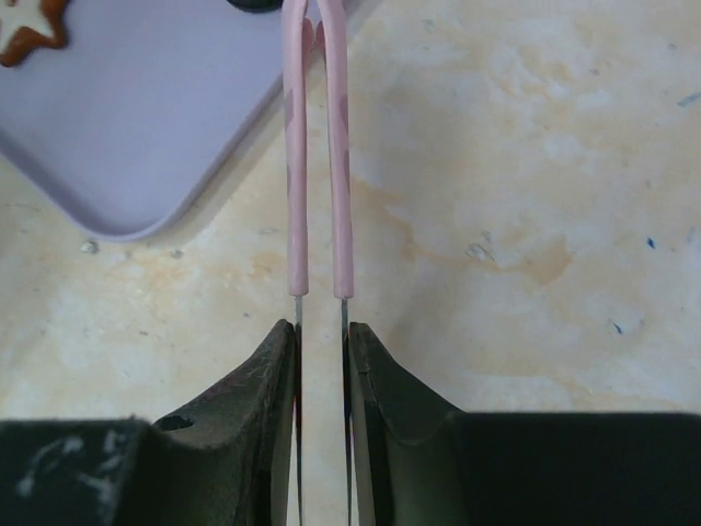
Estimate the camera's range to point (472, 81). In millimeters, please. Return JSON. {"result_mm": 193}
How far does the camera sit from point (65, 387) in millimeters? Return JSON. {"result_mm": 210}
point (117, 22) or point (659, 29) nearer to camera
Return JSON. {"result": "point (659, 29)"}
